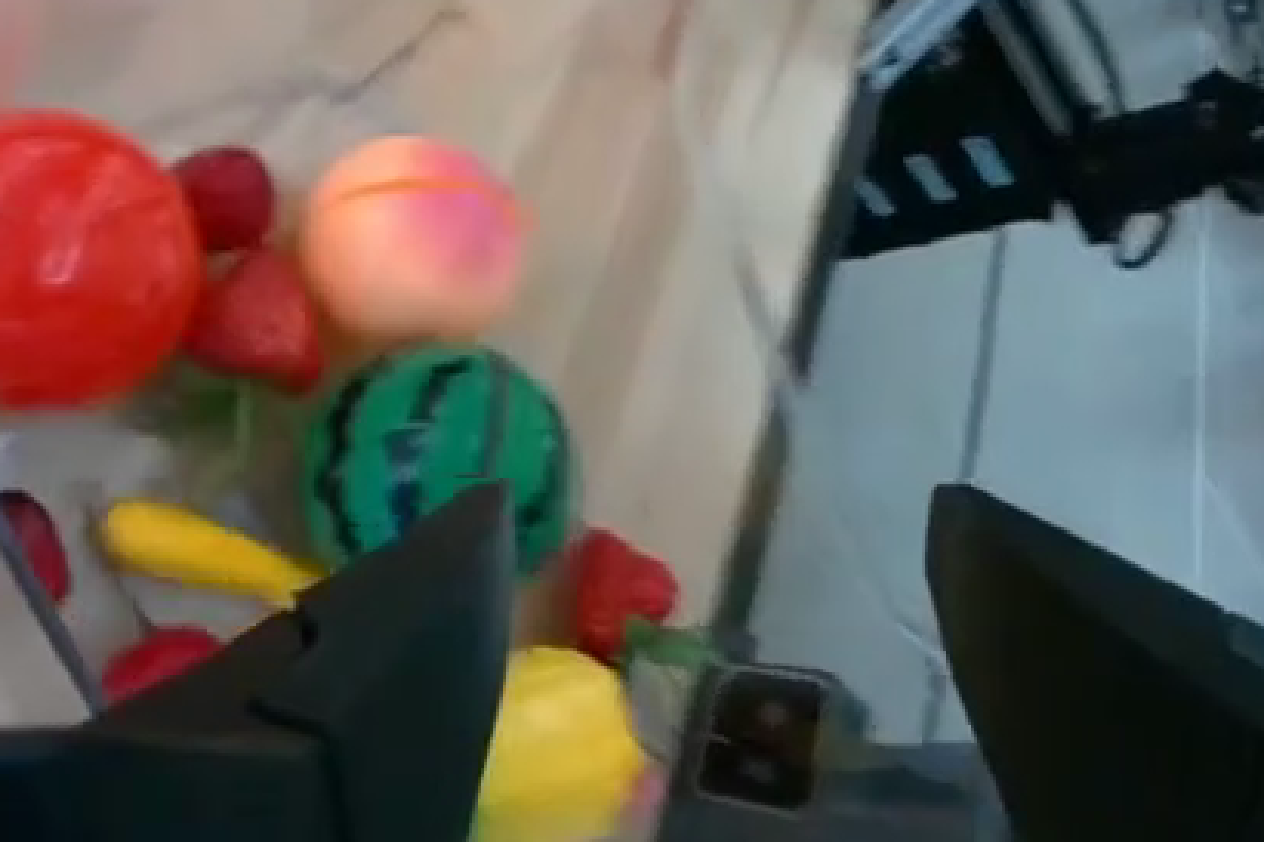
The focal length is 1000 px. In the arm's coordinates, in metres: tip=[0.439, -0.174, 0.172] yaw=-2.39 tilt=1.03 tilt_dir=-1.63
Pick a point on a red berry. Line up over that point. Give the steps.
Red berry: pixel (26, 513)
Spot straight below the gripper: (104, 583)
Gap right in the image ~ -0.022 m
Gap up in the image ~ 0.011 m
Image right, in the arm's axes = (cos(yaw), sin(yaw)) = (cos(-2.39), sin(-2.39)) = (-0.731, -0.683)
Image up, in the arm's axes = (-sin(yaw), cos(yaw)) = (0.683, -0.731)
Move = gap right * image right + gap up * image up = -0.022 * (-0.731, -0.683) + 0.011 * (0.683, -0.731) = (0.024, 0.007) m
New position = tip + move = (0.439, -0.174) + (0.024, 0.007) = (0.463, -0.167) m
Length of the move = sqrt(0.024**2 + 0.007**2) = 0.025 m
Lined up already (within 0.02 m)? 0.025 >= 0.02, so no
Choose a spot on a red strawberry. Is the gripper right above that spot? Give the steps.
Red strawberry: pixel (251, 331)
Spot straight below the gripper: (104, 583)
Gap right in the image ~ 0.008 m
Gap up in the image ~ 0.050 m
Image right, in the arm's axes = (cos(yaw), sin(yaw)) = (cos(-2.39), sin(-2.39)) = (-0.731, -0.683)
Image up, in the arm's axes = (-sin(yaw), cos(yaw)) = (0.683, -0.731)
Move = gap right * image right + gap up * image up = 0.008 * (-0.731, -0.683) + 0.050 * (0.683, -0.731) = (0.028, -0.042) m
New position = tip + move = (0.439, -0.174) + (0.028, -0.042) = (0.467, -0.216) m
Length of the move = sqrt(0.028**2 + (-0.042)**2) = 0.050 m
Lined up (within 0.02 m)? 0.050 >= 0.02, so no
